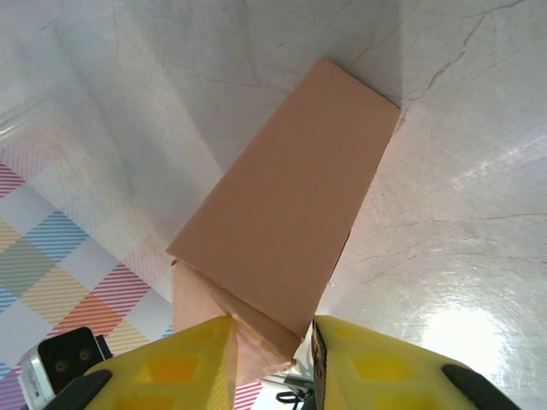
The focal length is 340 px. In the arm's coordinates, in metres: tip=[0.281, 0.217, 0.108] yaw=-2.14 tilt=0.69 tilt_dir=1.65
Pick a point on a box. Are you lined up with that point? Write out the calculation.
Box: pixel (291, 196)
Where the gripper would land if lowered straight down: (274, 332)
Gap right in the picture ≈ -0.014 m, after correcting for the viewing angle (in raw pixels, the point is right of the landing spot)
Gap up in the picture ≈ 0.018 m
Picture right, in the arm's axes = (cos(yaw), sin(yaw)) = (cos(-2.14), sin(-2.14)) = (-0.539, -0.842)
Picture up, in the arm's axes = (-sin(yaw), cos(yaw)) = (0.842, -0.539)
Move = gap right × picture right + gap up × picture up = -0.014 × (-0.539, -0.842) + 0.018 × (0.842, -0.539) = (0.023, 0.002) m
Target = tip + move = (0.281, 0.217) + (0.023, 0.002) = (0.304, 0.219) m
Length of the move = √(0.023² + 0.002²) = 0.023 m
Lined up (within 0.02 m)? 0.023 ≥ 0.02, so no
